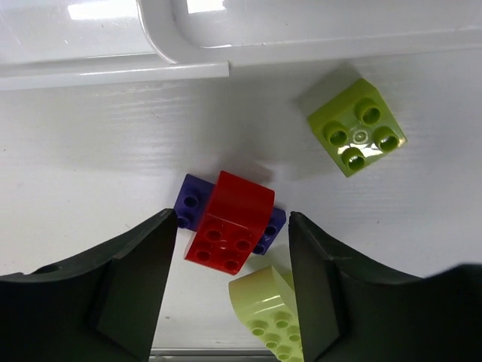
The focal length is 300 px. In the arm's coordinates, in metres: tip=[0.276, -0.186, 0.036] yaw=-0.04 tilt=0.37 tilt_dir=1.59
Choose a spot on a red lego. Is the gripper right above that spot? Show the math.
Red lego: at (235, 220)
Where the gripper would land: (229, 216)
Gap right in the picture ~ 0.003 m
Gap up in the picture ~ -0.003 m
Picture right, in the arm's axes = (cos(yaw), sin(yaw)) = (cos(-0.04), sin(-0.04)) = (0.999, -0.040)
Picture up, in the arm's axes = (-sin(yaw), cos(yaw)) = (0.040, 0.999)
Move = gap right * picture right + gap up * picture up = 0.003 * (0.999, -0.040) + (-0.003) * (0.040, 0.999) = (0.003, -0.003) m
New position = tip + move = (0.276, -0.186) + (0.003, -0.003) = (0.279, -0.189) m
Length of the move = sqrt(0.003**2 + (-0.003)**2) = 0.004 m
Lined up (within 0.02 m)? 0.004 < 0.02, so yes
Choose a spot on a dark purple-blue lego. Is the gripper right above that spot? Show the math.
Dark purple-blue lego: at (194, 194)
Where the gripper would land: (229, 216)
Gap right in the picture ~ -0.020 m
Gap up in the picture ~ 0.003 m
Picture right, in the arm's axes = (cos(yaw), sin(yaw)) = (cos(-0.04), sin(-0.04)) = (0.999, -0.040)
Picture up, in the arm's axes = (-sin(yaw), cos(yaw)) = (0.040, 0.999)
Move = gap right * picture right + gap up * picture up = -0.020 * (0.999, -0.040) + 0.003 * (0.040, 0.999) = (-0.020, 0.004) m
New position = tip + move = (0.276, -0.186) + (-0.020, 0.004) = (0.256, -0.182) m
Length of the move = sqrt((-0.020)**2 + 0.004**2) = 0.02040 m
Lined up (within 0.02 m)? 0.02040 >= 0.02, so no
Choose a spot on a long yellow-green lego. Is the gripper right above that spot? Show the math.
Long yellow-green lego: at (261, 296)
Where the gripper would land: (229, 216)
Gap right in the picture ~ 0.018 m
Gap up in the picture ~ -0.054 m
Picture right, in the arm's axes = (cos(yaw), sin(yaw)) = (cos(-0.04), sin(-0.04)) = (0.999, -0.040)
Picture up, in the arm's axes = (-sin(yaw), cos(yaw)) = (0.040, 0.999)
Move = gap right * picture right + gap up * picture up = 0.018 * (0.999, -0.040) + (-0.054) * (0.040, 0.999) = (0.016, -0.055) m
New position = tip + move = (0.276, -0.186) + (0.016, -0.055) = (0.292, -0.241) m
Length of the move = sqrt(0.016**2 + (-0.055)**2) = 0.057 m
Lined up (within 0.02 m)? 0.057 >= 0.02, so no
